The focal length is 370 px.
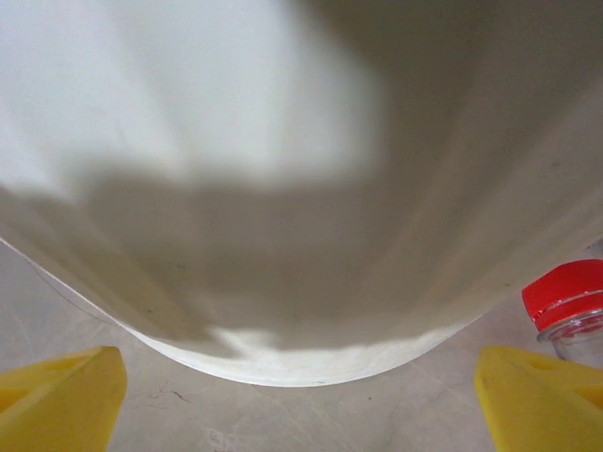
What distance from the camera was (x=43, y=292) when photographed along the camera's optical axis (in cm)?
15.4

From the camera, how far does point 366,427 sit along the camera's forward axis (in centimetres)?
12.8

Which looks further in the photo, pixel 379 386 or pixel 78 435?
pixel 379 386

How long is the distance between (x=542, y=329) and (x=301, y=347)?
3.49 inches

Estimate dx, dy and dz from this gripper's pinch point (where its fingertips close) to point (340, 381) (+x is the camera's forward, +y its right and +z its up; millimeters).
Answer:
(40, 15, -21)

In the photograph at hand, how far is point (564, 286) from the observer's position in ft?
0.392

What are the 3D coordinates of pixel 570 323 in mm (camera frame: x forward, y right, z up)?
(116, 87, -31)

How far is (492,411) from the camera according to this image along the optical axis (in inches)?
3.39

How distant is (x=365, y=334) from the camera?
0.088m

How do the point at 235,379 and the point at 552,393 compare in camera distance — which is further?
the point at 235,379

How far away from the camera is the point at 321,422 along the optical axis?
0.423 ft

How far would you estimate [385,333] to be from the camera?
89 millimetres

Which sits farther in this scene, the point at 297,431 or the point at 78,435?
the point at 297,431

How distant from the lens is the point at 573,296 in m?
0.117

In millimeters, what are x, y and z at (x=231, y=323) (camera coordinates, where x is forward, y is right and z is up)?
(79, -14, -21)

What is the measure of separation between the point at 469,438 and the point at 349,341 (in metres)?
0.076

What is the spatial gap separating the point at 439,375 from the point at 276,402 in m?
0.062

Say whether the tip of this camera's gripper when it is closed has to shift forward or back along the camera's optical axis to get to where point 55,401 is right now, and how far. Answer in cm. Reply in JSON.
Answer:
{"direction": "back", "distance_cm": 2.4}

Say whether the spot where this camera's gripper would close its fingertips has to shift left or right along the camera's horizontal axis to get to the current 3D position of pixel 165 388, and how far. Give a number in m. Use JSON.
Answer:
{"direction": "left", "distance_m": 0.048}

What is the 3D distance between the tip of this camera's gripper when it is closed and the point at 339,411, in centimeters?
5.1

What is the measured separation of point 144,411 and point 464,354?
121 mm

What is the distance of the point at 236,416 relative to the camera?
12.9 cm

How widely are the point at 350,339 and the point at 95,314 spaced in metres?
0.112

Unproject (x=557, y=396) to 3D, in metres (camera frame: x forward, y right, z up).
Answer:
(0.065, 0.047, -0.030)

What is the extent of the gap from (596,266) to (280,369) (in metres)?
0.107
